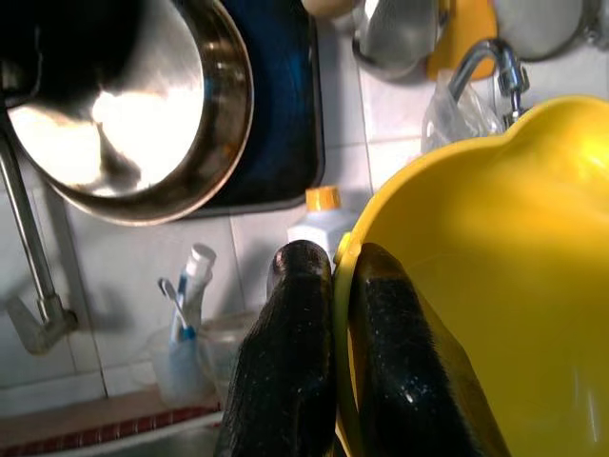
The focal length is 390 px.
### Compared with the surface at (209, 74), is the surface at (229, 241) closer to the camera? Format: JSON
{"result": false}

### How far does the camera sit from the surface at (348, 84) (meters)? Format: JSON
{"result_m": 0.502}

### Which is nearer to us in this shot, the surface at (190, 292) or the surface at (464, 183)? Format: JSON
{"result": "surface at (464, 183)"}

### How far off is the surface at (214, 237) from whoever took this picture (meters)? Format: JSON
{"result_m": 0.494}

